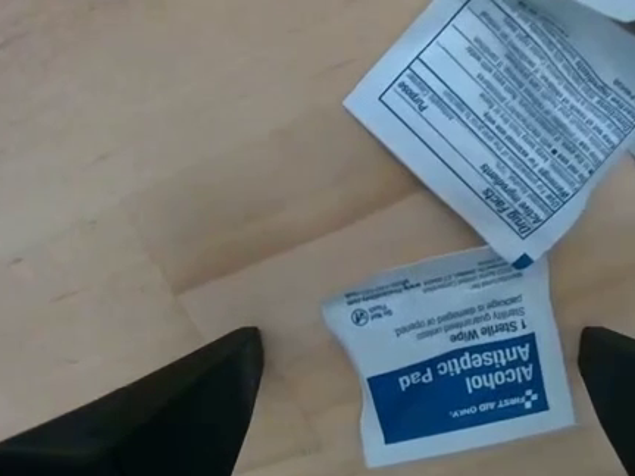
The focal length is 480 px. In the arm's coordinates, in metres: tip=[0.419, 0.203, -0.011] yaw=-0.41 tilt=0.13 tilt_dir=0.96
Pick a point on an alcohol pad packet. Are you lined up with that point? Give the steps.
Alcohol pad packet: at (449, 357)
Where the gripper would land: (427, 353)
Error right in the image ~ 0.005 m
Error up in the image ~ 0.001 m
Image right, in the arm's axes = (cos(yaw), sin(yaw)) = (cos(-0.41), sin(-0.41)) = (0.917, -0.399)
Image up, in the arm's axes = (-sin(yaw), cos(yaw)) = (0.399, 0.917)
Move = error right * image right + error up * image up = 0.005 * (0.917, -0.399) + 0.001 * (0.399, 0.917) = (0.005, -0.001) m
Target = tip + move = (0.419, 0.203) + (0.005, -0.001) = (0.424, 0.202) m
Distance to move = sqrt(0.005**2 + (-0.001)**2) = 0.005 m
Lined up (within 0.02 m)? 0.005 < 0.02, so yes
